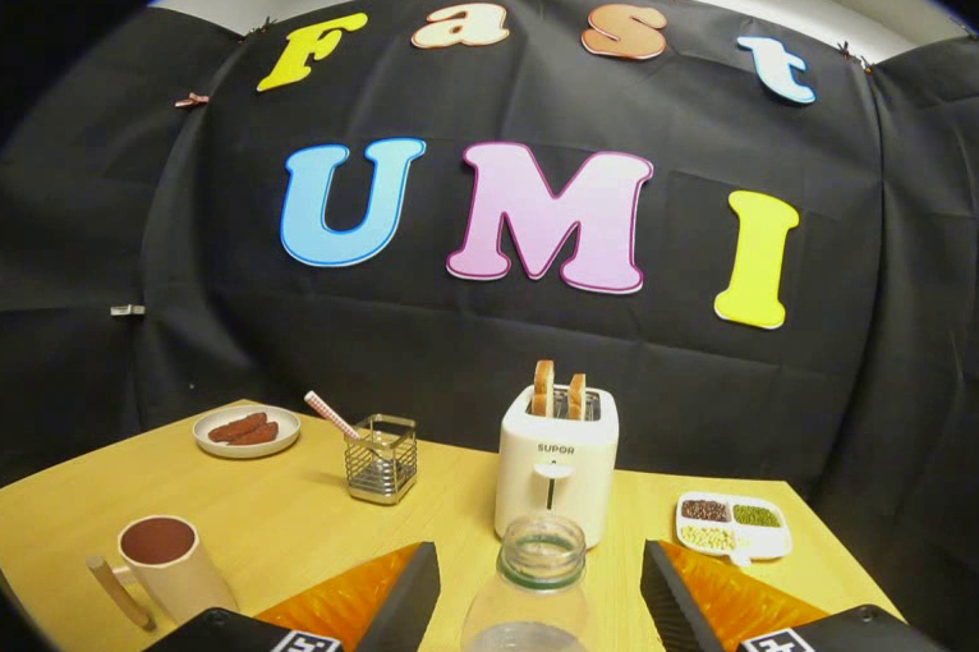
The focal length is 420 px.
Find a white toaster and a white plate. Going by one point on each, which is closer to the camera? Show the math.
White toaster: at (555, 474), depth ≈ 38.8 cm
White plate: at (759, 542), depth ≈ 43.2 cm
Comparison: 38.8 < 43.2
Closer to the camera: white toaster
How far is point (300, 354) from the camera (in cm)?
77.3
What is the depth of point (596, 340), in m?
0.73
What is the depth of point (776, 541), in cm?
43.4
